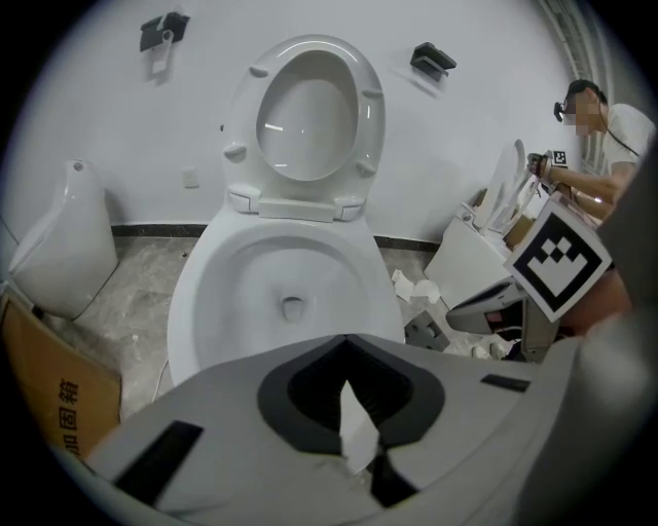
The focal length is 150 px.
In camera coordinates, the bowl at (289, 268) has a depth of 42.6 cm.
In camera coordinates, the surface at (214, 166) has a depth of 51.7 cm.
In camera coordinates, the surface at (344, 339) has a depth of 9.7 cm.
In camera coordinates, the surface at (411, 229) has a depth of 100.3 cm.
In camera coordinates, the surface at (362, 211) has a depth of 42.4 cm.
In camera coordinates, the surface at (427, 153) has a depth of 65.1 cm.
